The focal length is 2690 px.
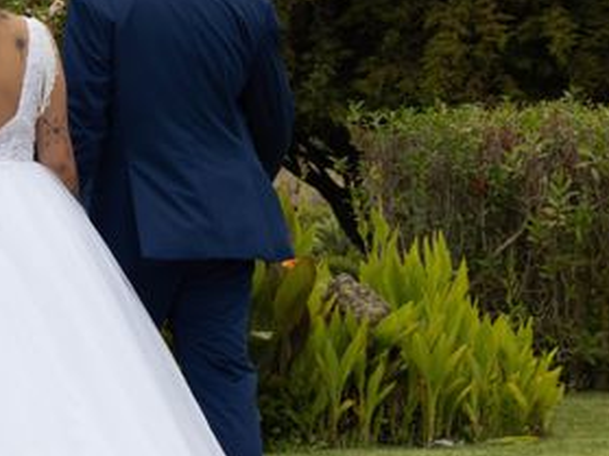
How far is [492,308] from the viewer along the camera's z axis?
687 inches

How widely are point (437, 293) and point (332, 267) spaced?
187 cm

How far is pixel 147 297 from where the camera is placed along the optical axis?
7716 mm

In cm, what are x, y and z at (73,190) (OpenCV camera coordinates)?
(-65, -10, 750)

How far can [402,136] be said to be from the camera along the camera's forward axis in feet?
58.7

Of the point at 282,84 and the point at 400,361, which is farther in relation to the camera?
the point at 400,361

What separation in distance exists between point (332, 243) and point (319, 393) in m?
3.53

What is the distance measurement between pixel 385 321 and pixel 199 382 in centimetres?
581

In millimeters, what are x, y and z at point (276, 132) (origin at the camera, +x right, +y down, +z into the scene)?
(-83, -282, 7871)

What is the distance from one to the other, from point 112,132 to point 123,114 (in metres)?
0.07

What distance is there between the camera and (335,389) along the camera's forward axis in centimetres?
1332

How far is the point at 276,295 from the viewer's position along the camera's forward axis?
1308 centimetres

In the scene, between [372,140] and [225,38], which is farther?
[372,140]

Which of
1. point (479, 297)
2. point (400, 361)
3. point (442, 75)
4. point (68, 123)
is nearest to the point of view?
point (68, 123)

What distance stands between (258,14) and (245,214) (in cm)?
59

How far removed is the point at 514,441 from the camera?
1374cm

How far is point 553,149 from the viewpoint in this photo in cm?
1711

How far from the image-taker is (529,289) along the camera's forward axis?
1728 cm

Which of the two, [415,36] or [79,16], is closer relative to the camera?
[79,16]

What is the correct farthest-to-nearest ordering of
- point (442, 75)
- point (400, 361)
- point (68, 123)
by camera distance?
point (442, 75) → point (400, 361) → point (68, 123)

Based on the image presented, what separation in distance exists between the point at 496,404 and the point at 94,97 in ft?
21.8

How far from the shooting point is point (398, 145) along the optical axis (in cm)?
1783

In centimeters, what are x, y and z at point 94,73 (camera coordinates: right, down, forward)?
(-59, -44, 753)
